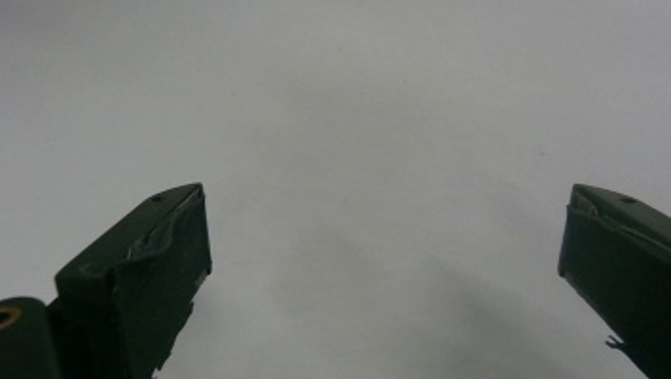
<question>What's farther from the viewpoint: the surface at (x=342, y=8) or the surface at (x=12, y=215)? Answer in a sentence.</question>
<answer>Of the surface at (x=342, y=8) and the surface at (x=12, y=215), the one farther from the camera is the surface at (x=342, y=8).</answer>
<question>Please tell me the depth of the surface at (x=461, y=211) as seen from the camera. Answer in a sentence.</question>
<answer>The surface at (x=461, y=211) lies at roughly 5.3 inches from the camera.</answer>
<question>If I'm looking through this camera, how far away is the surface at (x=353, y=78)? Answer in a sentence.</question>
<answer>As far as I can tell, the surface at (x=353, y=78) is 6.4 inches from the camera.</answer>
<question>Tell me if the surface at (x=148, y=252) is beyond 6 inches from the camera.</question>
<answer>no</answer>
<question>i need the depth for the surface at (x=537, y=328)
Answer in a sentence.</question>
<answer>The picture puts the surface at (x=537, y=328) at a depth of 4.6 inches.</answer>
<question>distance from camera to the surface at (x=188, y=323)? Use a full sentence.</question>
<answer>The distance from the camera to the surface at (x=188, y=323) comes out to 4.6 inches.</answer>
